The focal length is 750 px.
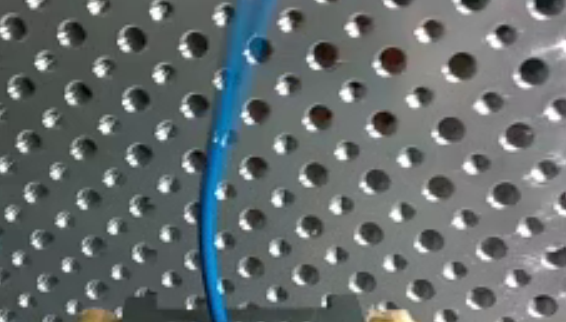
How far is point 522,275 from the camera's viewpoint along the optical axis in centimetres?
25.8

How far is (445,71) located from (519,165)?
39 mm

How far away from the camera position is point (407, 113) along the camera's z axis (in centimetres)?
23.7

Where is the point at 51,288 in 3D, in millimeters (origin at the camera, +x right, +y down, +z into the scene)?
(-91, 50, 287)

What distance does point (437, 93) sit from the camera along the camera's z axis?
233 millimetres

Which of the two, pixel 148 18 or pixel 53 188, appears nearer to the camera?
pixel 148 18

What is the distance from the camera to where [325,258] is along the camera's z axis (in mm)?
263

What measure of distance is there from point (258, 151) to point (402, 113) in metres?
0.048

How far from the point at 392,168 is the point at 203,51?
0.235ft

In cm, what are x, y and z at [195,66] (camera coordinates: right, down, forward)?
(-2.8, -3.0, 24.0)

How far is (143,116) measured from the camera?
0.249 metres

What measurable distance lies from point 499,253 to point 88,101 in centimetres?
14.7

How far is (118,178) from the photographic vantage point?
0.868ft

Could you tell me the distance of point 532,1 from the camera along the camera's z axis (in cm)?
22.0

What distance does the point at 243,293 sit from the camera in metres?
0.275

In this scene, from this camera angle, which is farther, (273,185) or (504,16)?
(273,185)

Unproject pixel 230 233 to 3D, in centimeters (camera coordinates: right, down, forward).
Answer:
(-1.9, 2.6, 26.6)

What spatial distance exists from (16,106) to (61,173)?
2.8 cm

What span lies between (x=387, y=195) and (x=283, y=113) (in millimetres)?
44

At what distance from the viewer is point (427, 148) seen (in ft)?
0.791

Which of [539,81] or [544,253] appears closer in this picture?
[539,81]
